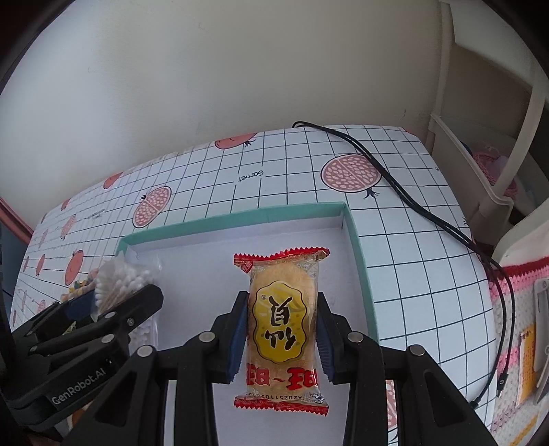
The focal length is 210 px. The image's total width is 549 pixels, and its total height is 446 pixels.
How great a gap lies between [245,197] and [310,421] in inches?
8.46

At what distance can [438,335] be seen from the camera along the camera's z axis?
118 mm

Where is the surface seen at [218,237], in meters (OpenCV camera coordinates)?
(-0.055, -0.004, 0.186)

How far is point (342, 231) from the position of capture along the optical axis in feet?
0.558

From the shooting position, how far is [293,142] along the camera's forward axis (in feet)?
0.849

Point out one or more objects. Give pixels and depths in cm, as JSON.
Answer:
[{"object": "rice cracker", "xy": [282, 309], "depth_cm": 10.0}]

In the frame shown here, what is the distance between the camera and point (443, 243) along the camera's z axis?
154 millimetres

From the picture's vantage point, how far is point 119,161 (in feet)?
1.281

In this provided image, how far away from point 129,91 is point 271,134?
31.3cm

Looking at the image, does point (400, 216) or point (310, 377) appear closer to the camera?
point (310, 377)

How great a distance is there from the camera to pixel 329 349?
0.243 feet

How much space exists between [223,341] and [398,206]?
0.627 feet

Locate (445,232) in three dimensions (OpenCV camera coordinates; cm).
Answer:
(16.2, -1.0, 15.8)

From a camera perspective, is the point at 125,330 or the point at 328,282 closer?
the point at 125,330

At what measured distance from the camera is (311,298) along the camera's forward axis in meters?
0.101

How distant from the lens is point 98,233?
25.3 cm

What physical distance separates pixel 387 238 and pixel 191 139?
0.395 m

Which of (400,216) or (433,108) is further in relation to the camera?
(433,108)
